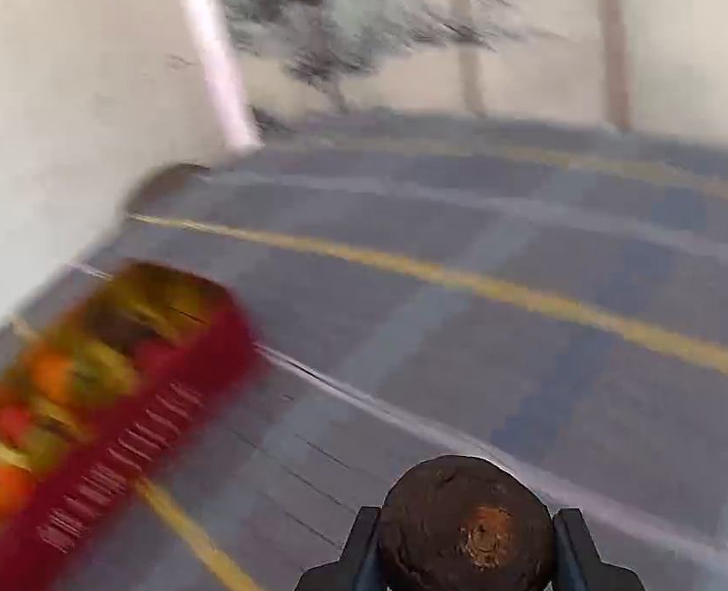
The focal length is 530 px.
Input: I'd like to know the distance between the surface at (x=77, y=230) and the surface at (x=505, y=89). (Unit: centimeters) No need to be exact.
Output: 142 cm
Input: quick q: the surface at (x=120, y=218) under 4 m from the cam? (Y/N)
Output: Y
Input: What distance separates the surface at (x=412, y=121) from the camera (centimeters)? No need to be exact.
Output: 69 cm
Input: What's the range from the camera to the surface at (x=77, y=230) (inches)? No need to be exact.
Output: 65 in
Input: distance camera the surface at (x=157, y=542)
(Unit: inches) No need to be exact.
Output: 9 in
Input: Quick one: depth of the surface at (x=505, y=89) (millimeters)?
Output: 1084 mm
